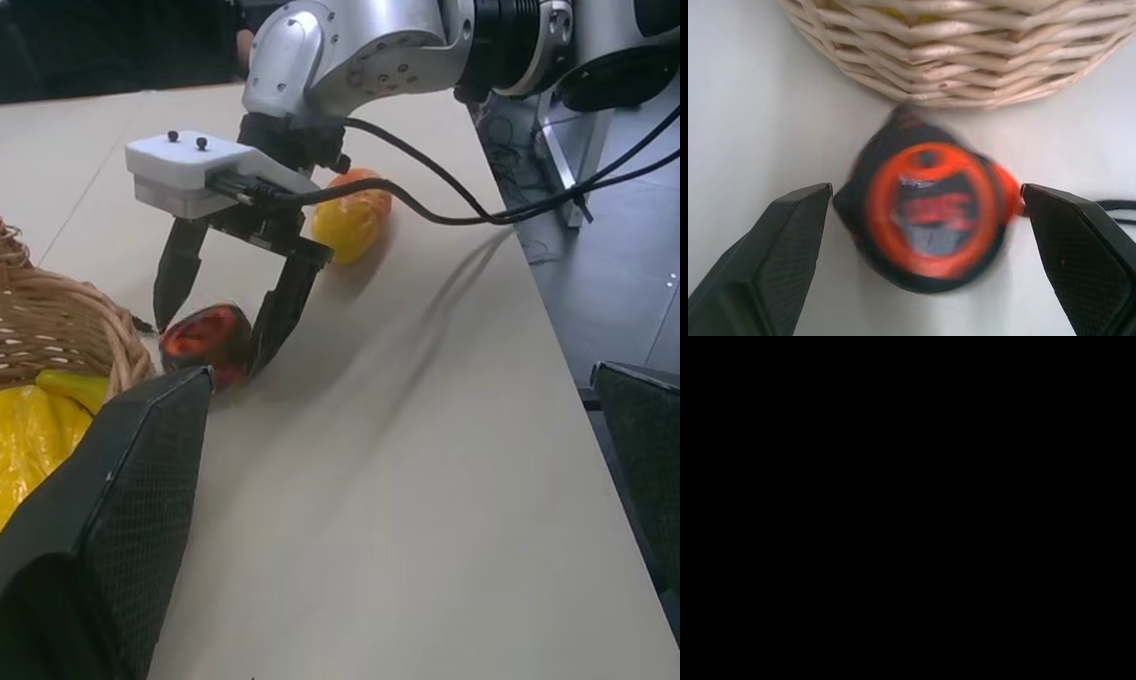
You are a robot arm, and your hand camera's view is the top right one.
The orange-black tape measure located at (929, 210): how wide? about 5.3 cm
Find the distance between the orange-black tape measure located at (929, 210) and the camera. about 7.7 cm
